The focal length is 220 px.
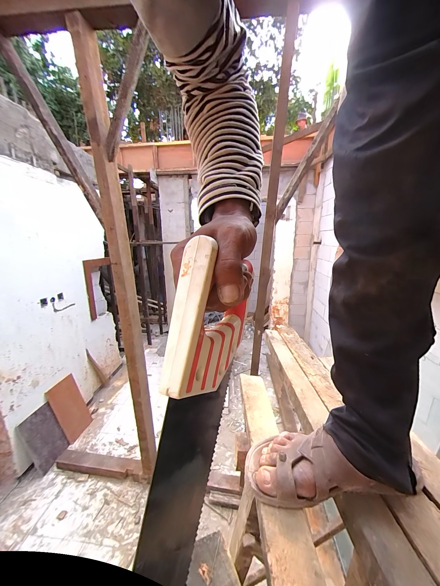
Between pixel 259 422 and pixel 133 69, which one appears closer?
pixel 259 422

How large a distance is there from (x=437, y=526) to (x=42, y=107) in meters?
1.865

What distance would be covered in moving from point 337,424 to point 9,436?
231.2 cm

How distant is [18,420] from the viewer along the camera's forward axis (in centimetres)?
166.3

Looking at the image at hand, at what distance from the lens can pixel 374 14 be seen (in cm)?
26.7

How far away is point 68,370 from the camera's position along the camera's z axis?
212.4cm

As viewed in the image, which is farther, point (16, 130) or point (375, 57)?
point (16, 130)

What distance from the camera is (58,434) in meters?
1.907

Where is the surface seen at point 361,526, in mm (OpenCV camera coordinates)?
(186, 308, 288)

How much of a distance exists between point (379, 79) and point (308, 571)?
583 mm

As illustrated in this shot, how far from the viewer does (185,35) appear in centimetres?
23.0

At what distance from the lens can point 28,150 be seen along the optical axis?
1648mm

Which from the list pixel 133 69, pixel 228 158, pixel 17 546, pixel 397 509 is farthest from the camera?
pixel 17 546

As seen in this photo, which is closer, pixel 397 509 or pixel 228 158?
pixel 228 158

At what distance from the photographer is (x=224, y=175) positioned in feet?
0.800

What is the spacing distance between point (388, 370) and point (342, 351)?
0.060m

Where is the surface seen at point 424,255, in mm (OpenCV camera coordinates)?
(259, -48, 276)

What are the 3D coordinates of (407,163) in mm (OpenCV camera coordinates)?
(217, -151, 253)

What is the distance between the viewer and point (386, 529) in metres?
0.285

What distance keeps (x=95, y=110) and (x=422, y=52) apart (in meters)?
1.309

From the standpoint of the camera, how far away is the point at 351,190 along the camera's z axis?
29.3cm

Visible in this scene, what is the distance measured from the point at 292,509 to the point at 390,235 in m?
0.390

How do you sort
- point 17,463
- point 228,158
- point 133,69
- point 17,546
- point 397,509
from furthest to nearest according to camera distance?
point 17,463 > point 17,546 > point 133,69 > point 397,509 > point 228,158
